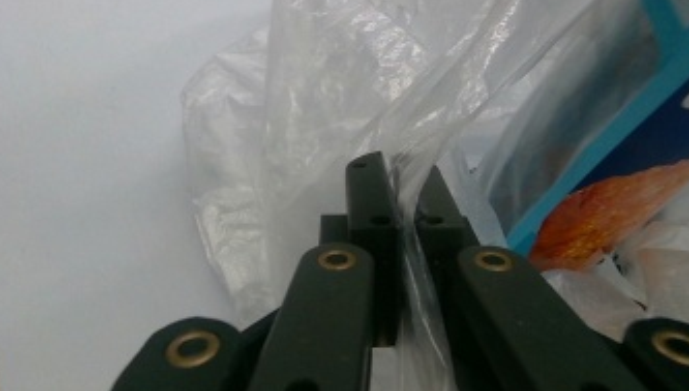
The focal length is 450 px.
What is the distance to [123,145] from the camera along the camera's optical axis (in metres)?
0.222

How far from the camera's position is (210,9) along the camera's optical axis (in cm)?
29.0

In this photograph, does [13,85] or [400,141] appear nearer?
[400,141]

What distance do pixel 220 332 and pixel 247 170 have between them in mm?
151

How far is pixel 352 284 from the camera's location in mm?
69

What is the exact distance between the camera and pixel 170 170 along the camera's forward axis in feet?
0.714

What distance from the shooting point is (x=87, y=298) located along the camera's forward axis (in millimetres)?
179

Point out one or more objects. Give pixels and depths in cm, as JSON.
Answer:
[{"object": "pouch", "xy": [685, 79], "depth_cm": 9.0}]

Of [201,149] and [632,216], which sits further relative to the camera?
[201,149]

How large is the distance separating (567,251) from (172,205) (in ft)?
0.544

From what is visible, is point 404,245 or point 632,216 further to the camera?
point 632,216

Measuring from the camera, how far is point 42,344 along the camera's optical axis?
16.9cm

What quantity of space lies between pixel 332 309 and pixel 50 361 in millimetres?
155

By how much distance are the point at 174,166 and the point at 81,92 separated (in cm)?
7.0

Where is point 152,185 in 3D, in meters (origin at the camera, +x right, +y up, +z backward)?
(-0.090, 0.005, -0.212)

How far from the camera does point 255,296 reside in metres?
0.184

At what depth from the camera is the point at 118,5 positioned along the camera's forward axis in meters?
0.279

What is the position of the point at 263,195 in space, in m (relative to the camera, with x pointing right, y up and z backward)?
(-0.035, 0.000, -0.194)
